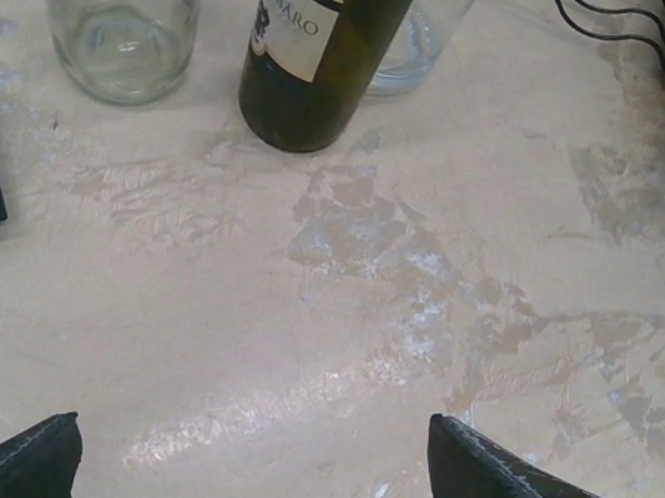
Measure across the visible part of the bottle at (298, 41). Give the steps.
True size ≈ 6.8 cm
Opposite edges: (253, 31), (378, 61)
Size in the image = √((378 - 253)² + (61 - 31)²) = 129 px
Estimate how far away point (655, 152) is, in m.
0.48
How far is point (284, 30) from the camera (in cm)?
31.6
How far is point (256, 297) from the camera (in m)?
0.36
